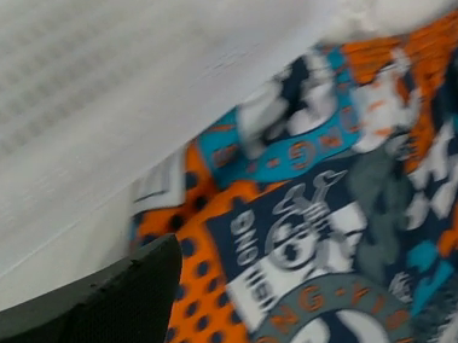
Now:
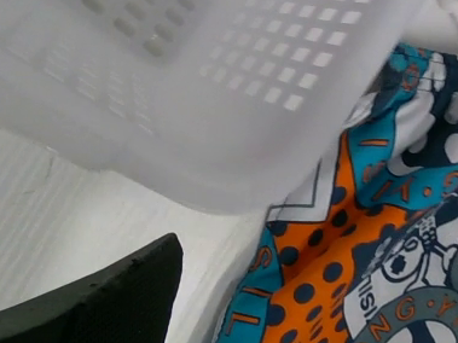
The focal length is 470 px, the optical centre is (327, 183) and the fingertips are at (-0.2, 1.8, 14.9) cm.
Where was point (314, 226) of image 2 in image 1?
[172, 211]
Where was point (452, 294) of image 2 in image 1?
[363, 279]
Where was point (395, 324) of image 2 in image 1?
[303, 315]
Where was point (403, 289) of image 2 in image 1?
[302, 277]
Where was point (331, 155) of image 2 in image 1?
[181, 147]
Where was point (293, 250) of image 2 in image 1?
[154, 236]
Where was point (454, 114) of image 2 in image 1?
[306, 97]
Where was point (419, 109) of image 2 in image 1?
[265, 96]
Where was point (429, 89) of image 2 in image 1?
[274, 79]
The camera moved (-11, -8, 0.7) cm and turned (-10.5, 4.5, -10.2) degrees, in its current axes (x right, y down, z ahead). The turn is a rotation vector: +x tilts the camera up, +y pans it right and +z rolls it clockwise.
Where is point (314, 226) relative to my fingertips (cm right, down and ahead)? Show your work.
Match in image 1: (172, 211)
Lens distortion: small
With the camera's turn undone = (172, 211) rotated by (10.5, -4.5, 10.2) degrees = (133, 92)
Disparity in x = 133 - 314 = -181 px
Pixels from centre = 133 - 327 = -194 px
Depth = (focal length * move right - pixels from centre * move ahead) / disparity = (470 * (-11) - (-194) * 0.7) / (-181) = (-5170 - (-135.8)) / (-181) = -5034.2 / (-181) = 27.8 cm
Right of the camera = (x - centre x) * depth / focal length = (314 - 327) * 27.8 / 470 = -0.8 cm
Down from the camera = (y - centre y) * depth / focal length = (226 - 183) * 27.8 / 470 = 2.5 cm
From the fingertips = (right, down, depth) - fingertips = (-0.8, 2.5, 27.8) - (-0.2, 1.8, 14.9) = (-0.6, 0.7, 12.9) cm
Between the fingers? no
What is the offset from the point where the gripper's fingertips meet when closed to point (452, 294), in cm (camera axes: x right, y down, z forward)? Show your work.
Match in image 1: (363, 279)
Lens distortion: small
With the camera's turn undone = (363, 279) rotated by (10.5, -4.5, 10.2) degrees = (316, 193)
Disparity in x = 316 - 452 = -136 px
Pixels from centre = 316 - 327 = -11 px
Depth = (focal length * move right - pixels from centre * move ahead) / disparity = (470 * (-11) - (-11) * 0.7) / (-136) = (-5170 - (-7.7)) / (-136) = -5162.3 / (-136) = 38.0 cm
Right of the camera = (x - centre x) * depth / focal length = (452 - 327) * 38.0 / 470 = 10.1 cm
Down from the camera = (y - centre y) * depth / focal length = (294 - 183) * 38.0 / 470 = 9.0 cm
From the fingertips = (right, down, depth) - fingertips = (10.1, 9.0, 38.0) - (-0.2, 1.8, 14.9) = (10.3, 7.2, 23.1) cm
Between the fingers? no
